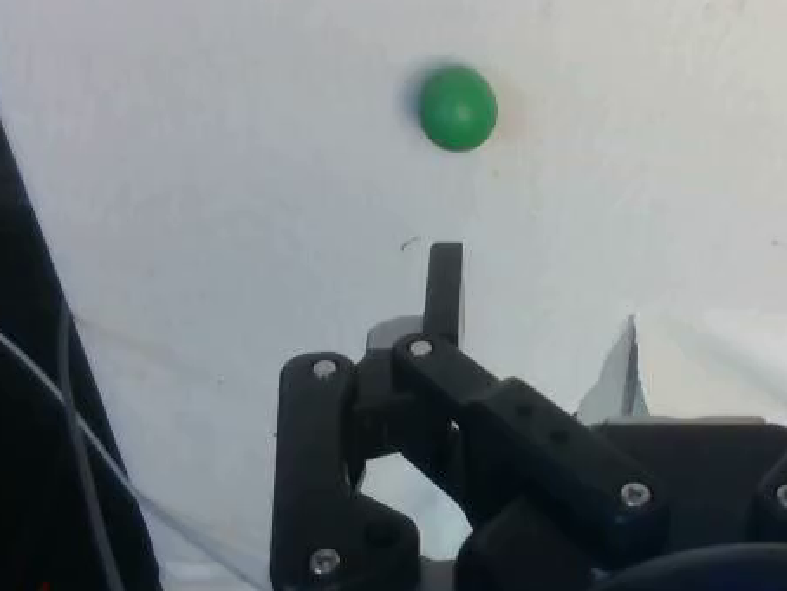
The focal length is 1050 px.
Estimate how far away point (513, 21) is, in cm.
54.8
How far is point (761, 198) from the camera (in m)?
0.623
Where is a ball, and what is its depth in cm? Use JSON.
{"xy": [460, 108], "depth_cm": 53.7}
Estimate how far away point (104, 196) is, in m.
0.638
